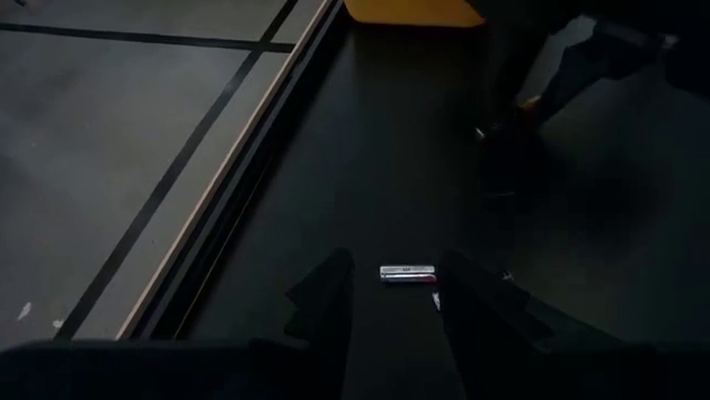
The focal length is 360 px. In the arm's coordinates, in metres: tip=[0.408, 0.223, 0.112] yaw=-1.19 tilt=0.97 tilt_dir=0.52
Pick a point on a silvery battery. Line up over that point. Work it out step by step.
Silvery battery: at (395, 273)
Going straight down, the gripper lands at: (414, 346)
Offset right in the picture ≈ -0.007 m
Offset up in the picture ≈ 0.038 m
Picture right, in the arm's axes = (cos(yaw), sin(yaw)) = (cos(-1.19), sin(-1.19)) = (0.372, -0.928)
Picture up, in the arm's axes = (-sin(yaw), cos(yaw)) = (0.928, 0.372)
Move = offset right × picture right + offset up × picture up = -0.007 × (0.372, -0.928) + 0.038 × (0.928, 0.372) = (0.033, 0.021) m
Goal = tip + move = (0.408, 0.223) + (0.033, 0.021) = (0.441, 0.244) m
Distance to move = √(0.033² + 0.021²) = 0.039 m
Lined up before moving (within 0.02 m)? 0.039 ≥ 0.02, so no
